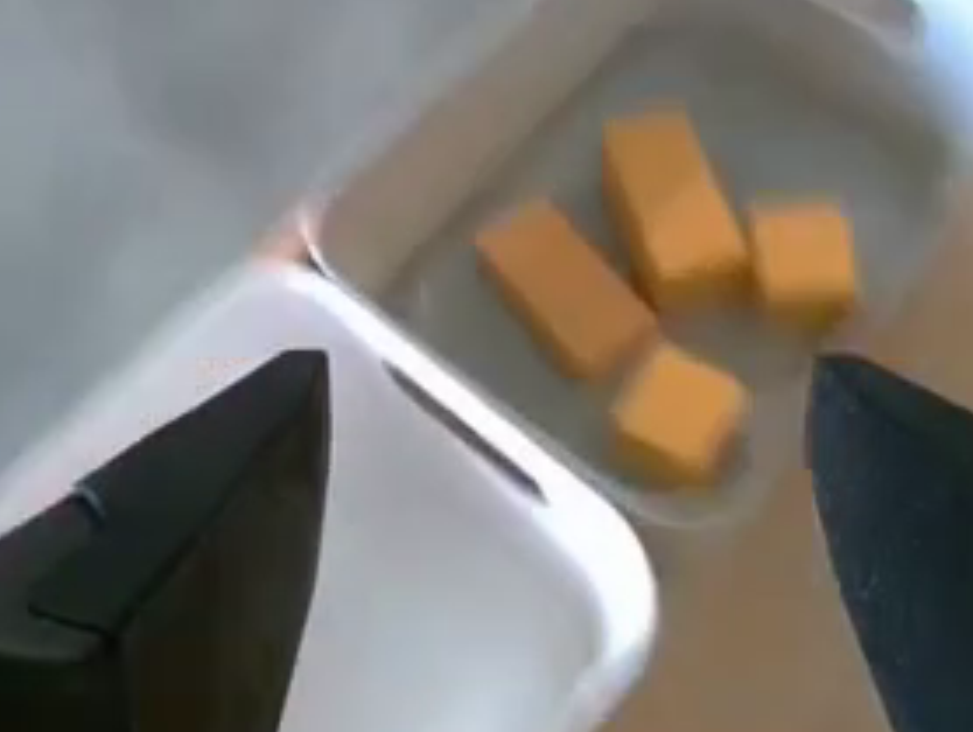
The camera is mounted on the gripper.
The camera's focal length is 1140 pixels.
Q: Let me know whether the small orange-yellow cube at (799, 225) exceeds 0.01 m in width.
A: Yes.
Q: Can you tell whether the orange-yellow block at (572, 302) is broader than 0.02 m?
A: Yes.
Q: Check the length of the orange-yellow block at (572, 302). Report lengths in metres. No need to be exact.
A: 0.06 m.
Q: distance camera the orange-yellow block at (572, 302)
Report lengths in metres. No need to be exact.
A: 0.36 m.
